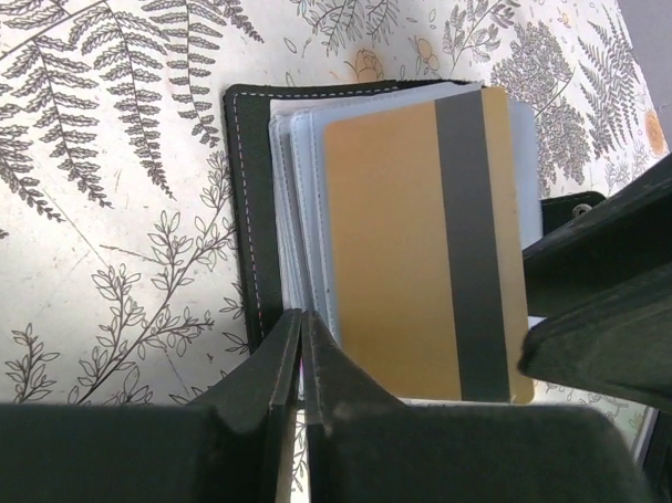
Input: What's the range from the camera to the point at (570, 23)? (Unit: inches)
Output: About 13.5in.
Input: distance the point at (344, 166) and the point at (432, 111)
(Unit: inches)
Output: About 1.1in.
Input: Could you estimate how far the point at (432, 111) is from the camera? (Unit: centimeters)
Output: About 12.7cm.
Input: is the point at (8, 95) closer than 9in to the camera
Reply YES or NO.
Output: YES.
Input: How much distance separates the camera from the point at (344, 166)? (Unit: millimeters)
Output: About 139mm.
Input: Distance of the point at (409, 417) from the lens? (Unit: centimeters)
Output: About 3.3cm.
